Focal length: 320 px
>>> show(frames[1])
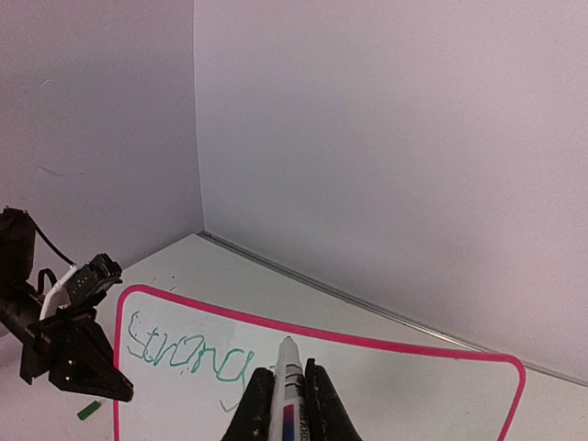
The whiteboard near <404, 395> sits 21.4 cm from the camera.
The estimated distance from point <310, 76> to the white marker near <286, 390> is 57.7 cm.
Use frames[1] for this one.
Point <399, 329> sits 56.1 cm from the camera.
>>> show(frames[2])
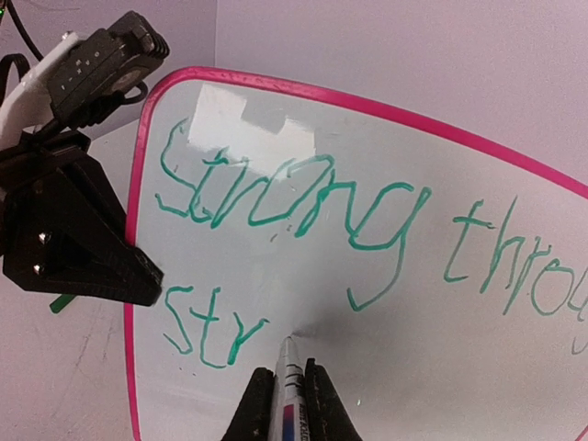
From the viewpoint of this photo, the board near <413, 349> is 13.8 cm away.
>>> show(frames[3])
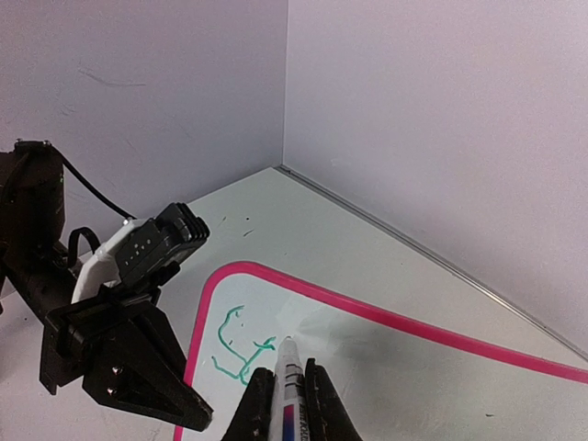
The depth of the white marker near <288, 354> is 10.3 cm.
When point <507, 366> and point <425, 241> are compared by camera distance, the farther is point <425, 241>.
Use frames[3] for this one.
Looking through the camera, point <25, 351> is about 32.9 cm away.
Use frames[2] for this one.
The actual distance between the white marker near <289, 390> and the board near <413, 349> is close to 8.8 cm.
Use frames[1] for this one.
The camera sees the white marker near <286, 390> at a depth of 7.7 cm.
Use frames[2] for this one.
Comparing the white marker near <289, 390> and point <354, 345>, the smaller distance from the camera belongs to the white marker near <289, 390>.
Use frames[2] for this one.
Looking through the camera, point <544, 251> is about 11.8 cm away.
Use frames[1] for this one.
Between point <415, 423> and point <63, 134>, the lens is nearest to point <415, 423>.
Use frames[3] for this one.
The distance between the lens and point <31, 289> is 17.1 cm.
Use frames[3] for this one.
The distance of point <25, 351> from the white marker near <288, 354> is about 47.2 cm.
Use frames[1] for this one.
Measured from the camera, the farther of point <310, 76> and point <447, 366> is point <310, 76>.
